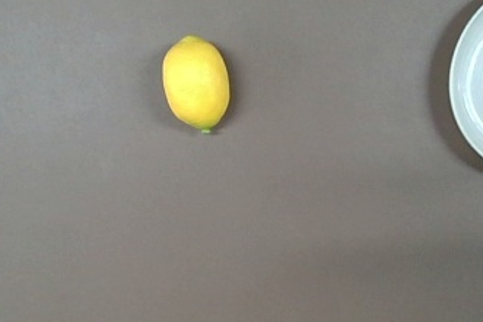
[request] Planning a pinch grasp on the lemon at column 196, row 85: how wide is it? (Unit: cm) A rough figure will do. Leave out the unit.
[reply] 6
